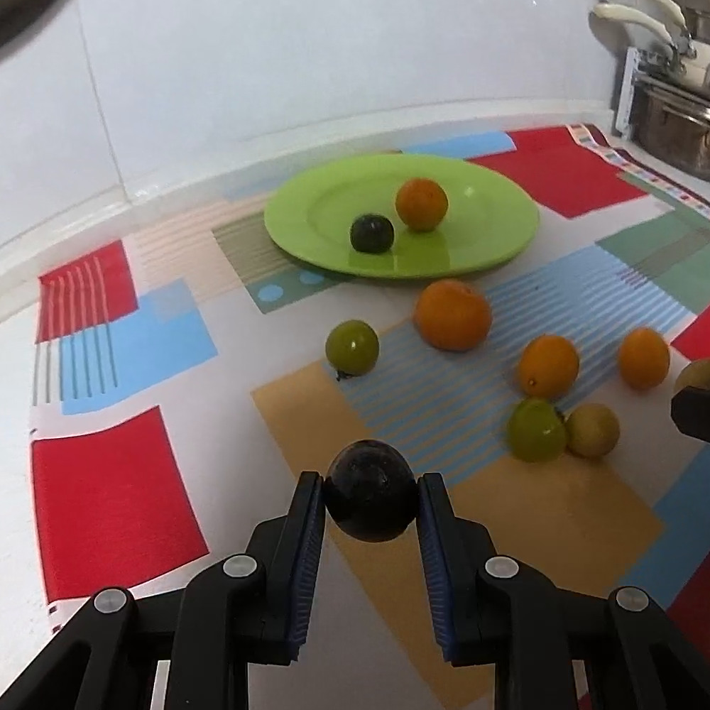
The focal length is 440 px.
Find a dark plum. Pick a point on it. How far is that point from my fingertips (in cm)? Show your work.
Where the fingertips would meet: at (369, 488), depth ~ 13.1 cm
Dark plum: at (370, 491), depth ~ 10.5 cm
Forward = object depth - fingertip depth = 10.5 - 13.1 = -2.6 cm
Right of the fingertips ~ 0.0 cm
Down from the fingertips ~ -0.6 cm
Straight-line distance = sqrt(forward**2 + right**2 + down**2) = sqrt((-2.6)**2 + 0.0**2 + (-0.6)**2) = 2.7 cm
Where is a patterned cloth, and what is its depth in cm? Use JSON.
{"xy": [113, 504], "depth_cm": 17.5}
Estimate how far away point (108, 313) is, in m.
0.278
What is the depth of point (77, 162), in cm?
27.2
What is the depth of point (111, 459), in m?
0.193
